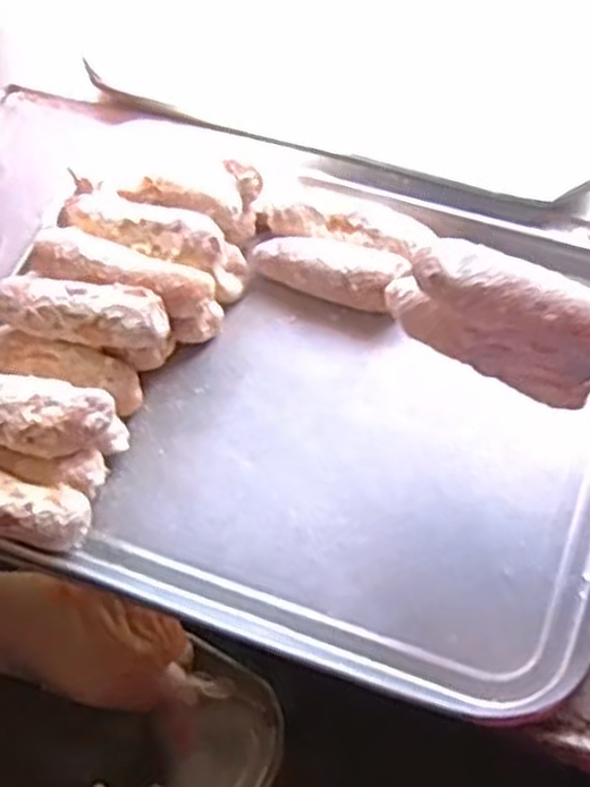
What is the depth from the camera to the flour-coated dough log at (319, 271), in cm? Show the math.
Edge pixels: (254, 246), (388, 285)
True size across the line of sight ≈ 8.9 cm
Size in pixels = √((388 − 254)² + (285 − 246)²) = 140 px
Focal length ≈ 920 px
Distance from the camera = focal length × true size ÷ size in pixels = 920 × 8.9 ÷ 140 = 58.5 cm
